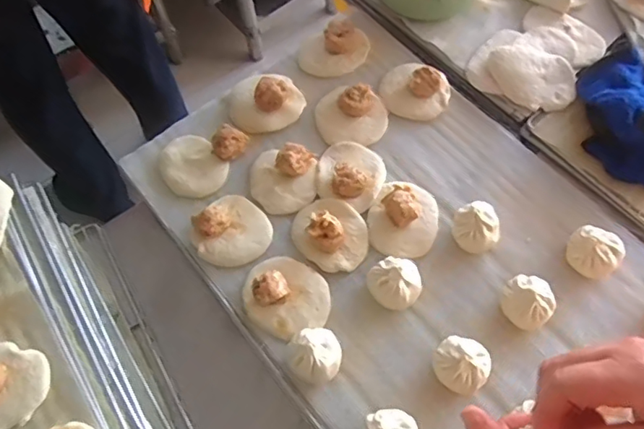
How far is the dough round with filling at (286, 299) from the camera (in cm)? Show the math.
Endpoints: (242, 298), (330, 298)
Real size ≈ 9.3 cm
Size in pixels = 330 − 242 = 88 px
Focal length ≈ 540 px
Distance = focal length × real size ÷ size in pixels = 540 × 9.3 ÷ 88 = 57.1 cm
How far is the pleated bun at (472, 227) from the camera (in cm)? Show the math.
Endpoints: (475, 200), (475, 254)
Real size ≈ 5.9 cm
Size in pixels = 254 − 200 = 54 px
Distance = focal length × real size ÷ size in pixels = 540 × 5.9 ÷ 54 = 59.0 cm
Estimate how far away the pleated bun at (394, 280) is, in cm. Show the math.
Endpoints: (366, 282), (422, 282)
Real size ≈ 5.9 cm
Size in pixels = 422 − 366 = 56 px
Distance = focal length × real size ÷ size in pixels = 540 × 5.9 ÷ 56 = 56.9 cm
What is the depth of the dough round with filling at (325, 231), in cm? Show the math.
Endpoints: (290, 235), (368, 235)
Real size ≈ 8.6 cm
Size in pixels = 368 − 290 = 78 px
Distance = focal length × real size ÷ size in pixels = 540 × 8.6 ÷ 78 = 59.5 cm
